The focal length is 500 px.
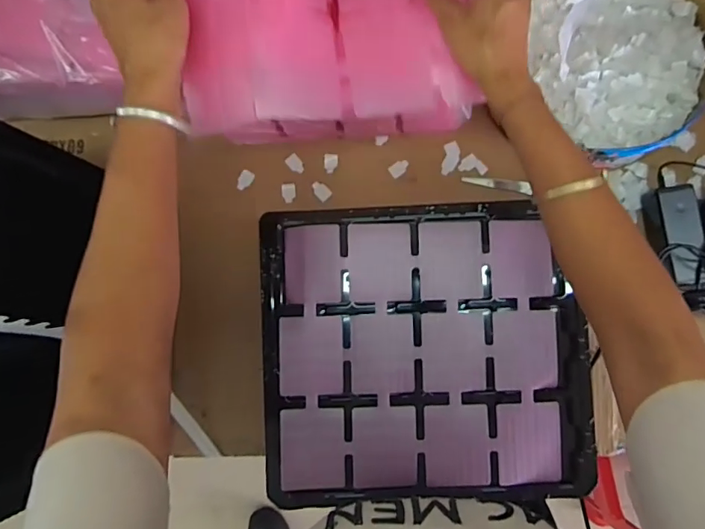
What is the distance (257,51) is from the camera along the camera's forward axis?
0.437 m

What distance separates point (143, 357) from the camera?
379 mm

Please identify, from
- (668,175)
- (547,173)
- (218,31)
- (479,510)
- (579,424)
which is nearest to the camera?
(479,510)

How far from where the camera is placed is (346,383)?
57.4 centimetres

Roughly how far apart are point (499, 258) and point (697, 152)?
1.147 feet

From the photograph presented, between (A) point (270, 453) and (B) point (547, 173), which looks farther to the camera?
(A) point (270, 453)

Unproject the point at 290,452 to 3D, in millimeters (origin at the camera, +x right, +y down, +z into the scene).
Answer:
(-67, 211, 570)

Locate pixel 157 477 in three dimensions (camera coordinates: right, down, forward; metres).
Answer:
(-0.128, 0.142, 0.347)

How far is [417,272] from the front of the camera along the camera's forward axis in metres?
0.571

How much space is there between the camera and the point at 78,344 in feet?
1.219

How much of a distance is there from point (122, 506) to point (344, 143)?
516 millimetres

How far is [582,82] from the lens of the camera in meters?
0.620

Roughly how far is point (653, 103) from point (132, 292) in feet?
2.118

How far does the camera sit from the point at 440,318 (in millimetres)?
567

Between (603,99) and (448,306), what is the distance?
340 millimetres

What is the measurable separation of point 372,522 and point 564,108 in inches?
21.20

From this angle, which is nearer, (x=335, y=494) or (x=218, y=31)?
(x=218, y=31)

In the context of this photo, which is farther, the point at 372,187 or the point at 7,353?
the point at 372,187

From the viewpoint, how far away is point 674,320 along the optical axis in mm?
329

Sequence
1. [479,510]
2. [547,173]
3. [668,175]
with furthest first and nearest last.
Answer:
1. [668,175]
2. [547,173]
3. [479,510]

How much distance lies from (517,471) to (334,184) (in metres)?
0.437

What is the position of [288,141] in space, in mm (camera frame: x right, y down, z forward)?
(-86, -171, 714)

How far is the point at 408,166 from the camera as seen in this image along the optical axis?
69.7 cm
